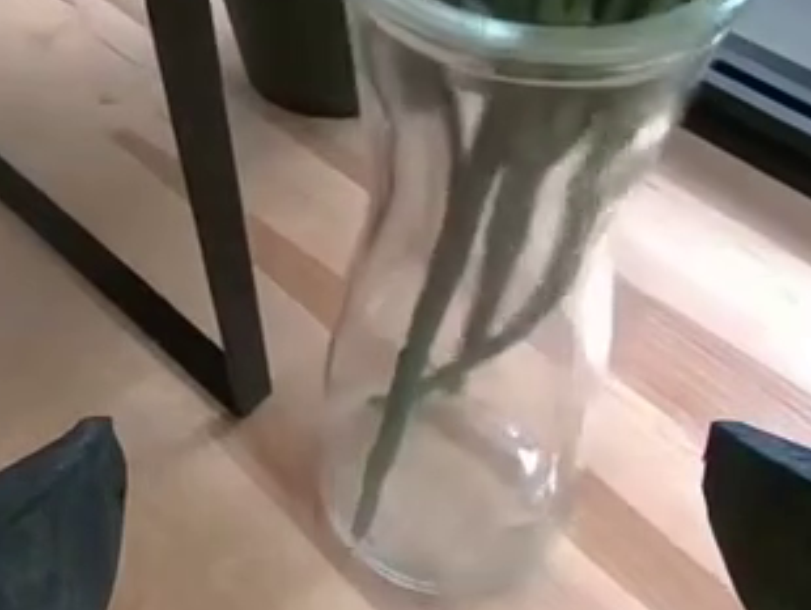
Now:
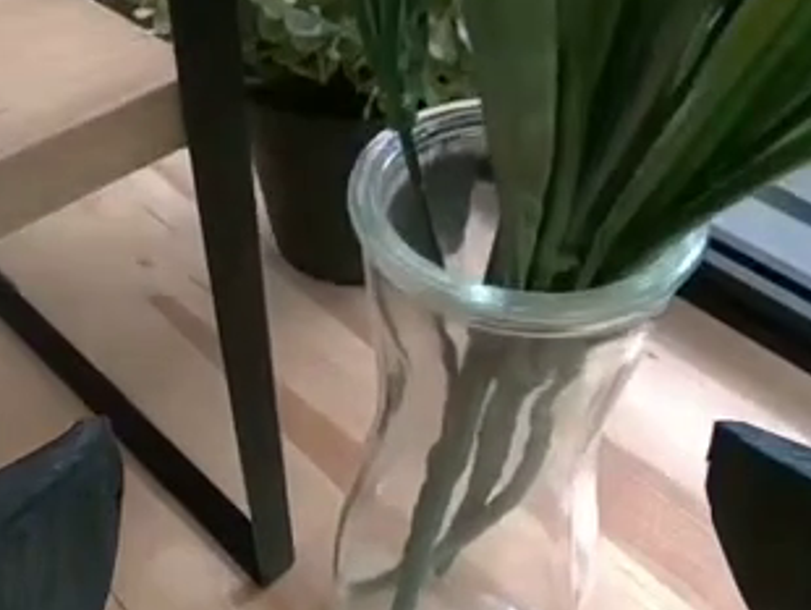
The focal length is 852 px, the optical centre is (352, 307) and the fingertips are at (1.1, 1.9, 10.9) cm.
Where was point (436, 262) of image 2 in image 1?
out of view
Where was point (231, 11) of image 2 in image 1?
out of view
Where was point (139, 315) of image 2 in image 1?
[101, 152]
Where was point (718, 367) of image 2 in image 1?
[719, 196]
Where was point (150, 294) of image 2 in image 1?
[112, 131]
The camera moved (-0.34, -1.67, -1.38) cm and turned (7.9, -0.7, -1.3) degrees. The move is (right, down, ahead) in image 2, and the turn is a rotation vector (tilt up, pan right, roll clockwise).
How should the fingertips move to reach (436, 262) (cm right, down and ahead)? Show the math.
Match in image 1: out of view, so can't triangulate
Depth by eye ~ 12.3 cm
Right of the camera = (x - centre x) * depth / focal length = (436 - 352) * 12.3 / 852 = 1.2 cm
Down from the camera = (y - centre y) * depth / focal length = (262 - 307) * 12.3 / 852 = -0.6 cm
From the fingertips = (right, down, depth) - fingertips = (1.2, -0.6, 12.3) - (1.1, 1.9, 10.9) = (0.1, -2.5, 1.4) cm
Would closing now pinch that exact spot? no
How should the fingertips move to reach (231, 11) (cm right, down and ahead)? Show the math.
Match in image 1: out of view, so can't triangulate
Depth by eye ~ 11.8 cm
Right of the camera = (x - centre x) * depth / focal length = (231 - 352) * 11.8 / 852 = -1.7 cm
Down from the camera = (y - centre y) * depth / focal length = (11 - 307) * 11.8 / 852 = -4.1 cm
From the fingertips = (right, down, depth) - fingertips = (-1.7, -4.1, 11.8) - (1.1, 1.9, 10.9) = (-2.8, -6.0, 0.9) cm
Would closing now pinch that exact spot? no
